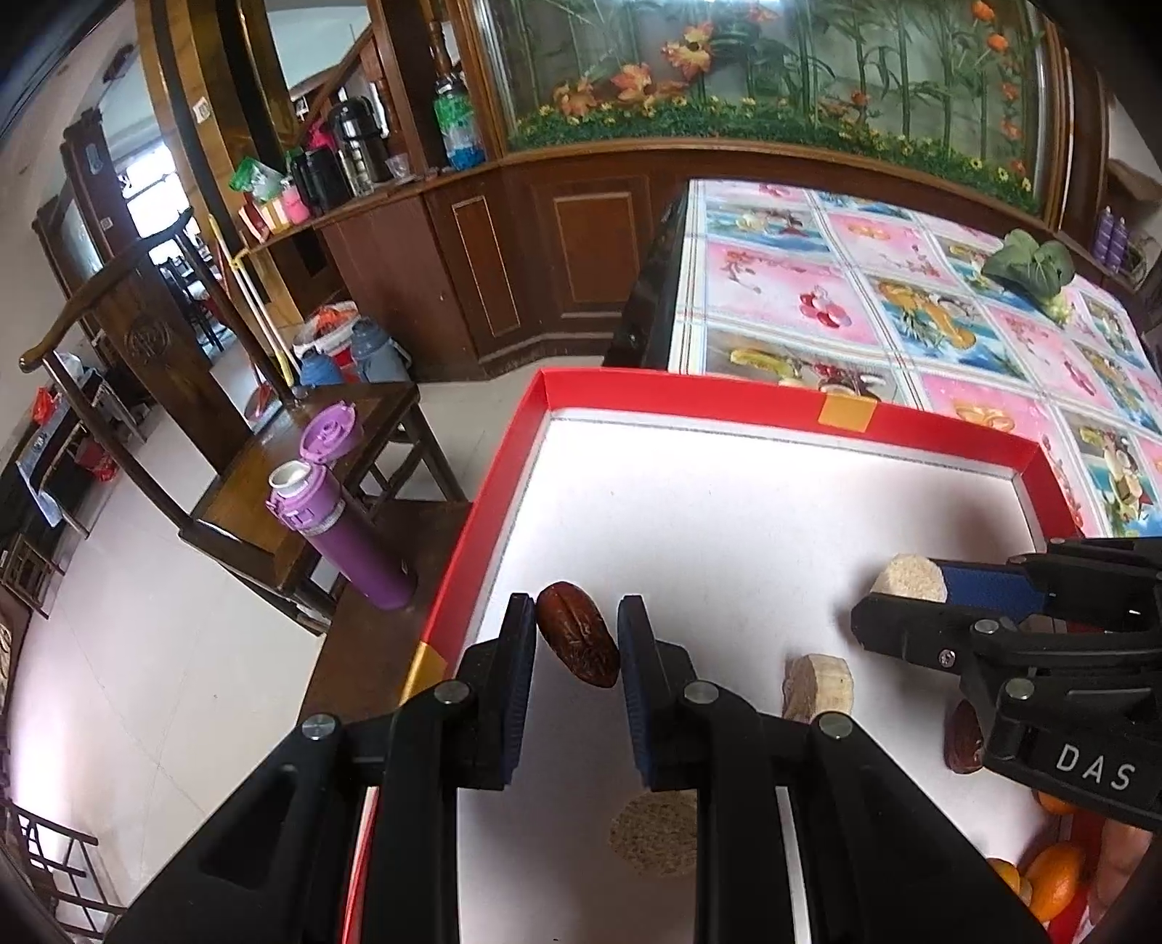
<question>Advising a photographer using on-camera flash on two matching objects: which risks being overexposed, the purple flask or the wrinkled dark red date?</question>
<answer>the wrinkled dark red date</answer>
<question>After a horizontal mirror of the image, is the purple flask found to the left or right of the wrinkled dark red date?</question>
<answer>right</answer>
<question>Which way would a fan aimed from the wrinkled dark red date at the purple flask push the air, right or left as seen by the camera?</question>
<answer>left</answer>
<question>Is it false that the cake sits right of the photo's centre?</question>
<answer>no</answer>
<question>With two side-by-side cameras at this spot, which would have the bigger pixel offset between views: the purple flask or the cake?</question>
<answer>the cake</answer>
